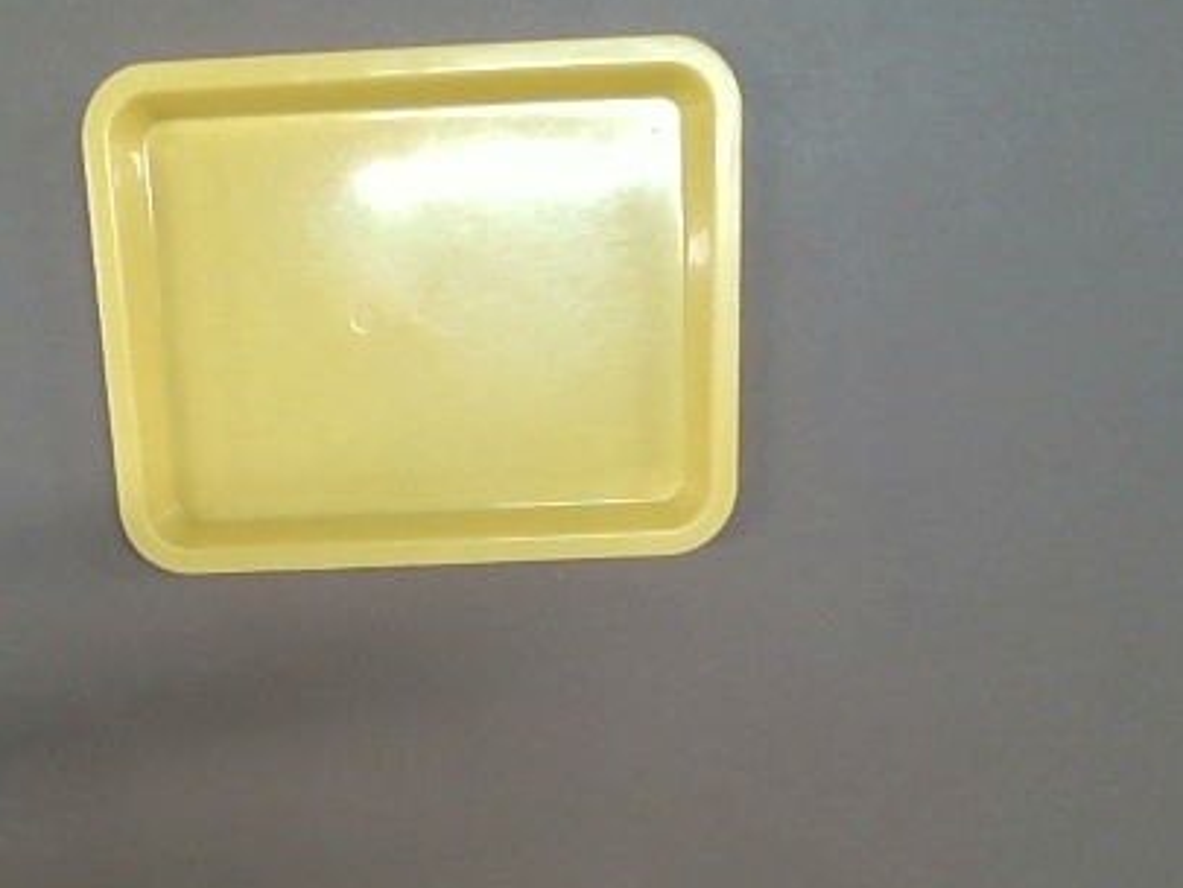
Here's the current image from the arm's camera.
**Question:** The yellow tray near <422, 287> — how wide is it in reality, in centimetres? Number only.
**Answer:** 32.9

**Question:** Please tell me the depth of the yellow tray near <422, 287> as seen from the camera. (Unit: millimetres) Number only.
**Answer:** 609

